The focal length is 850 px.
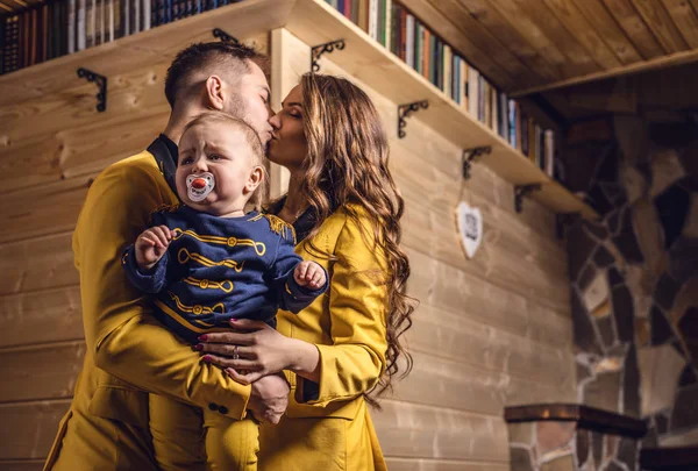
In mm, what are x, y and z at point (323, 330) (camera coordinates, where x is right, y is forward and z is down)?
(-52, 1761, 198)

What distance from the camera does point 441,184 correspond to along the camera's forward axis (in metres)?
3.75

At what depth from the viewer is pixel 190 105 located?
6.23ft

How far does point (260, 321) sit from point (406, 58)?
1959 millimetres

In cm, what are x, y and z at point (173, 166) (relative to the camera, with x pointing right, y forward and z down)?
(-36, 173, -14)

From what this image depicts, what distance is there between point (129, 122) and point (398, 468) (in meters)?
1.57

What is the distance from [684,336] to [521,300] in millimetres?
1071

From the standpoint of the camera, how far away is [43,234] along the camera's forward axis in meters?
2.98

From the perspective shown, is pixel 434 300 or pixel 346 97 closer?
pixel 346 97

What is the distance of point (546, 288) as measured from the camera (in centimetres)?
490

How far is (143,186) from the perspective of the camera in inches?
63.6

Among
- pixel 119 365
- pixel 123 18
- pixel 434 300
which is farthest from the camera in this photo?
pixel 434 300

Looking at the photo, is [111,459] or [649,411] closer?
[111,459]

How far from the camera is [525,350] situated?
4.51m

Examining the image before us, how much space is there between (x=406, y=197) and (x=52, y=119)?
4.49 ft

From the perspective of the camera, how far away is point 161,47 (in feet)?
9.01

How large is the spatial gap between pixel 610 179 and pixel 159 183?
4.05 meters

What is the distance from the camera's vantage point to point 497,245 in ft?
14.1

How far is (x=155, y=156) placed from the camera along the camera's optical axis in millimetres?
1724

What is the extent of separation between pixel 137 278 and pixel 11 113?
6.64ft

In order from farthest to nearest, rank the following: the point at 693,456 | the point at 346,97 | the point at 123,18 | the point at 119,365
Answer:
1. the point at 693,456
2. the point at 123,18
3. the point at 346,97
4. the point at 119,365

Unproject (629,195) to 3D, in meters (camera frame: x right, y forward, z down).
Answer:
(1.69, 5.13, -0.24)

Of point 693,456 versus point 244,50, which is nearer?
point 244,50
